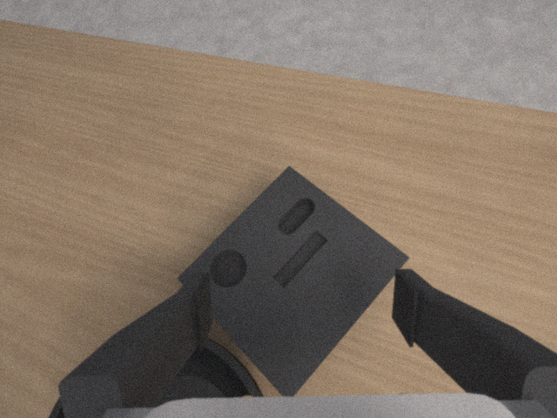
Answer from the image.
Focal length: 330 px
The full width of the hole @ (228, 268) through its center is 2.2 centimetres.
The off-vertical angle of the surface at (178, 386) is 90 degrees.
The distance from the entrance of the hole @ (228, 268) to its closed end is 1.0 centimetres.
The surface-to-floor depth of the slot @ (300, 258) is 0.6 centimetres.
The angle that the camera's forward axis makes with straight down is 24 degrees.
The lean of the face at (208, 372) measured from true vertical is 54 degrees.
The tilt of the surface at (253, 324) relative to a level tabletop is 0 degrees.
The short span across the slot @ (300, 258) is 0.9 centimetres.
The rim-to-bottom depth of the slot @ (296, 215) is 1.1 centimetres.
